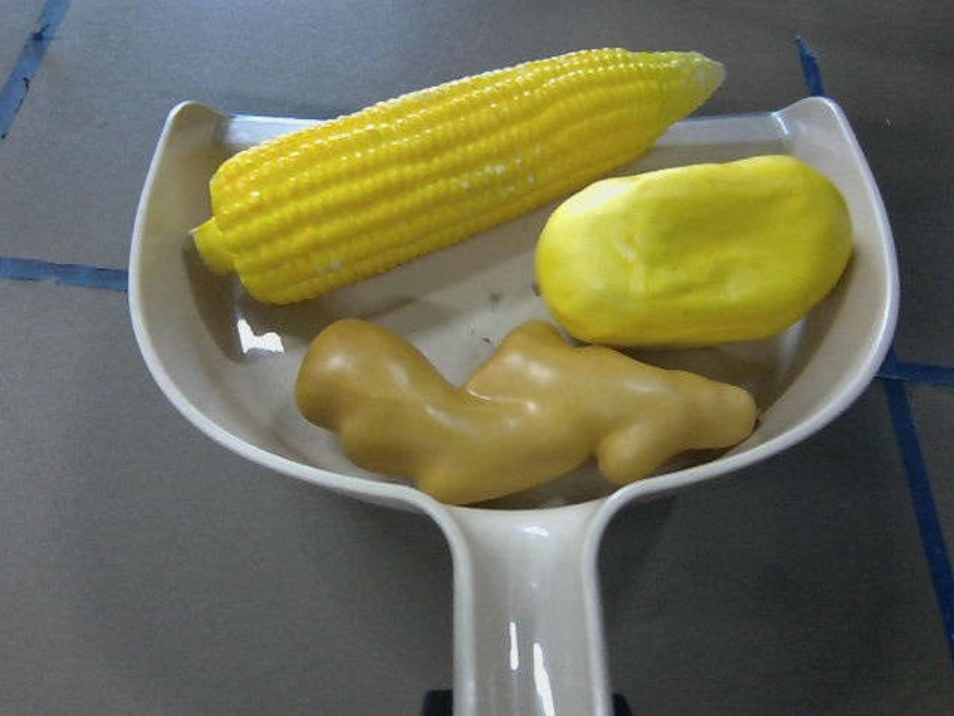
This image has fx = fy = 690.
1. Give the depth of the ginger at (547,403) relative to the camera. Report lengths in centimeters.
approx. 18.6 centimeters
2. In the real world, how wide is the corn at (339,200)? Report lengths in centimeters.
approx. 4.7 centimeters
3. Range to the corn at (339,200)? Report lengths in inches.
approx. 7.9 inches
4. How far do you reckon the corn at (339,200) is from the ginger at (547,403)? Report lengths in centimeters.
approx. 8.4 centimeters
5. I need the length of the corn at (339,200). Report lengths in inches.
approx. 7.5 inches
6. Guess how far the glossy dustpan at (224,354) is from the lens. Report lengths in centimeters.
approx. 21.3 centimeters
